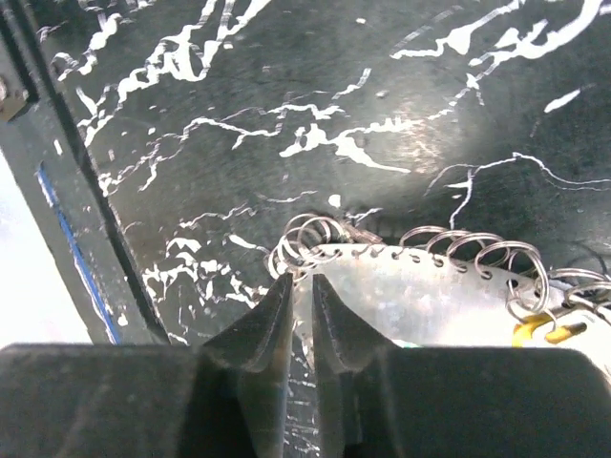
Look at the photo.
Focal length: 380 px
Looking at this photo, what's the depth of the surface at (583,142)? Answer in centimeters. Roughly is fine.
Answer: Approximately 12 cm
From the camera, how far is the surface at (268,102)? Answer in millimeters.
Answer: Approximately 181 mm
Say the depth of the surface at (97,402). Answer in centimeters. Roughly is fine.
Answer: Approximately 3 cm
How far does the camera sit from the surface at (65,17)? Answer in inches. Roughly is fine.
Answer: Approximately 10 in
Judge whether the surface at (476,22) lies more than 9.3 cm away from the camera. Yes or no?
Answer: Yes
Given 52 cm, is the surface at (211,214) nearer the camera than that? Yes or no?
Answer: Yes
